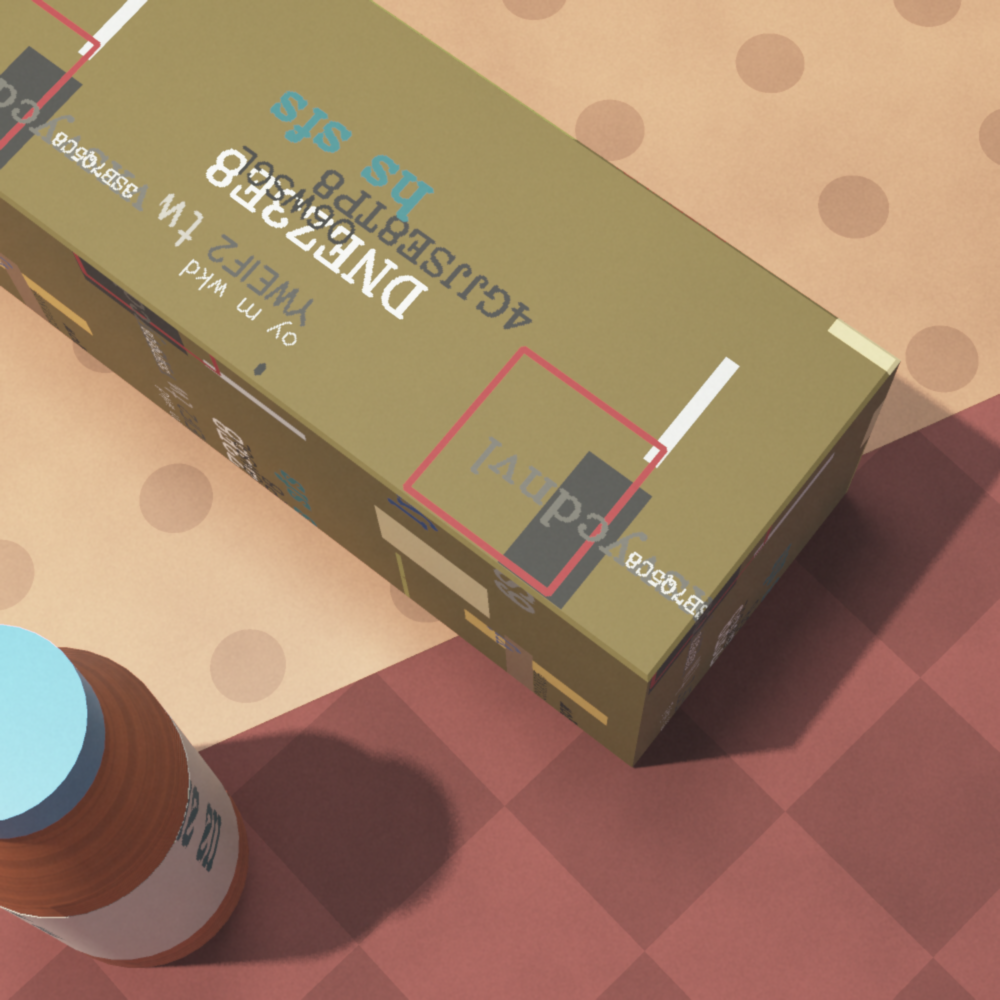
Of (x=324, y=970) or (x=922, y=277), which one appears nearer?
(x=324, y=970)

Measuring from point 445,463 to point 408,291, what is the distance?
0.035m

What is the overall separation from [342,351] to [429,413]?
0.80 inches

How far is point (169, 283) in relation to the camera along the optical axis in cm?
37.8

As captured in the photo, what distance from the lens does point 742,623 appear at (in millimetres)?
425

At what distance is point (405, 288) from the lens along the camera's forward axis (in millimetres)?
377

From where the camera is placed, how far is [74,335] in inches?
17.59

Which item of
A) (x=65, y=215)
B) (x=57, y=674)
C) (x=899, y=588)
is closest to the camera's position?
(x=57, y=674)

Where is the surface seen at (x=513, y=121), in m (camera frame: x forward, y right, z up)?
(0.388, 0.003, 0.072)

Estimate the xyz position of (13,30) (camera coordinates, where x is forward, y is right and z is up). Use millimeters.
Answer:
(397, -95, 92)

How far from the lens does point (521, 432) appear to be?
0.367 meters

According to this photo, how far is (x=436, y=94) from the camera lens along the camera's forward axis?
390 mm

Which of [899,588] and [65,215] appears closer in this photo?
[65,215]

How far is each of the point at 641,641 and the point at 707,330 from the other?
0.061m

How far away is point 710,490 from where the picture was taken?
0.362 meters

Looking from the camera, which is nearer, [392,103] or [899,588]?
[392,103]

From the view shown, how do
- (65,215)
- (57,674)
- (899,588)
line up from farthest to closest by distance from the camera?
(899,588) > (65,215) > (57,674)

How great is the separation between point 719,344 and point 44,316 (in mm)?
164

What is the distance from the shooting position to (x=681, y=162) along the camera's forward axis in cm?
46.6

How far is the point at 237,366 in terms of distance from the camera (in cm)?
37.2

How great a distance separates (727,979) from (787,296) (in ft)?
0.450

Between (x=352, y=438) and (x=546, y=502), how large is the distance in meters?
0.037

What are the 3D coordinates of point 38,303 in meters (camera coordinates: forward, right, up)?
(0.445, -0.101, 0.043)
